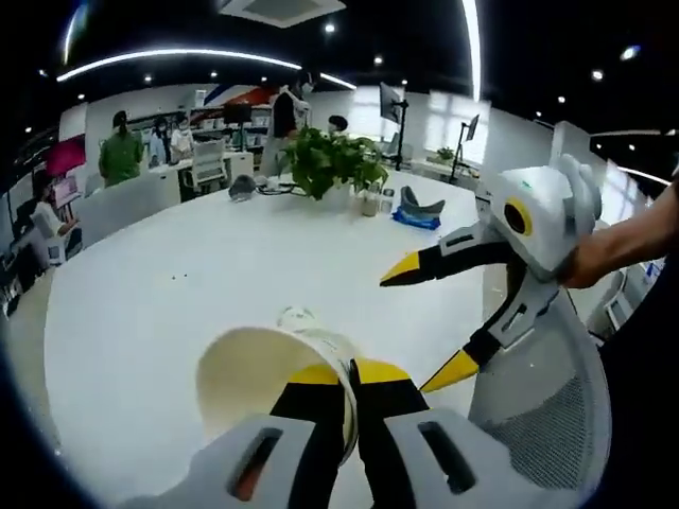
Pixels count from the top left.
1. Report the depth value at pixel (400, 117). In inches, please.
Maybe 82 inches.
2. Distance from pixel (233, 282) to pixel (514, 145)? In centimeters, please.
roughly 593 centimeters
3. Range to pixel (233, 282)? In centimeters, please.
I'd estimate 43 centimeters.
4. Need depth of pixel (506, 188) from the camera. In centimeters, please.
I'd estimate 12 centimeters.
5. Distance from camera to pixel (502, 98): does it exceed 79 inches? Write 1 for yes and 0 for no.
1
